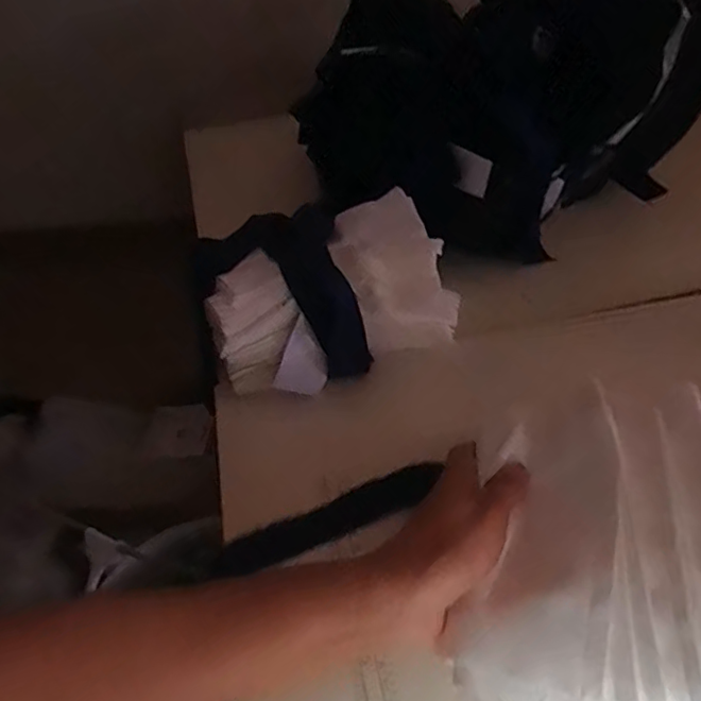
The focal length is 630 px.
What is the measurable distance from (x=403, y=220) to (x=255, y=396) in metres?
0.183

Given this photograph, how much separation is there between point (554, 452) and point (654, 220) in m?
0.407

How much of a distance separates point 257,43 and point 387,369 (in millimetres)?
664

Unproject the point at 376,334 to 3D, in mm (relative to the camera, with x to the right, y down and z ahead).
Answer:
(20, -13, 479)

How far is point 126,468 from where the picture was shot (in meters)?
1.141

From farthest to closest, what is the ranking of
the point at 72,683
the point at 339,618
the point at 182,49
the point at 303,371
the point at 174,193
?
the point at 174,193, the point at 182,49, the point at 303,371, the point at 339,618, the point at 72,683

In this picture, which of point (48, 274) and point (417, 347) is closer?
point (417, 347)

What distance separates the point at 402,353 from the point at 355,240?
0.310ft

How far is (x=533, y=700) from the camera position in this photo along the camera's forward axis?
0.290 m

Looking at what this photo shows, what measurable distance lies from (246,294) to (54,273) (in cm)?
70.7

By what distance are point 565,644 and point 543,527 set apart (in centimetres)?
6.2

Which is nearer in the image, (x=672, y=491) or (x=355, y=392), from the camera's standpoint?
(x=672, y=491)

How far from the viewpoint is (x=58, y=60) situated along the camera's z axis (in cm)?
65.7

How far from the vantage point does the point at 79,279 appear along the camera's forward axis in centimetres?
104.7

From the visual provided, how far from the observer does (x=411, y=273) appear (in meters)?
0.464

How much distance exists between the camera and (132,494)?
3.780 ft

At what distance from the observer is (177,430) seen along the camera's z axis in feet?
3.812

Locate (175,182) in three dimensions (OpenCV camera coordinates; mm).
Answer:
(-268, -258, 964)

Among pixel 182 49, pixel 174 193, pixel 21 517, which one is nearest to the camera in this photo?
pixel 21 517

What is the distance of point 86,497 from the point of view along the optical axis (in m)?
1.117

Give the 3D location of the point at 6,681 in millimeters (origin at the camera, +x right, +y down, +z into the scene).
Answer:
(-140, 135, 256)

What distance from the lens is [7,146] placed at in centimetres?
74.5

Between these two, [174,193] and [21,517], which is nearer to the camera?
[21,517]
